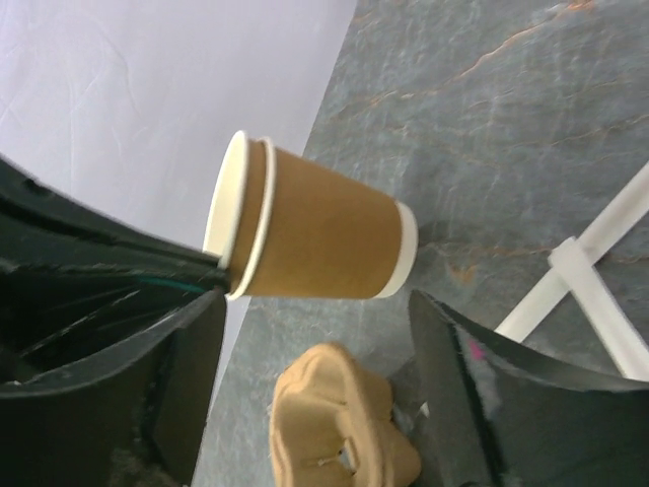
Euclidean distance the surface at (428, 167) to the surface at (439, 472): 0.18m
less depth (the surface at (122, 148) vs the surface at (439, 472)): the surface at (439, 472)
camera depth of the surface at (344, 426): 0.27m
